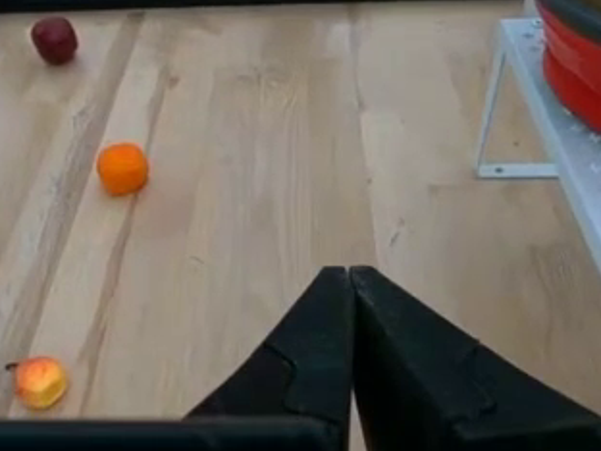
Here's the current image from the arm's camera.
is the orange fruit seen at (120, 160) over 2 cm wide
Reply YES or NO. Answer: YES
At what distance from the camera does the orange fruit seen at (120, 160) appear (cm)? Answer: 50.0 cm
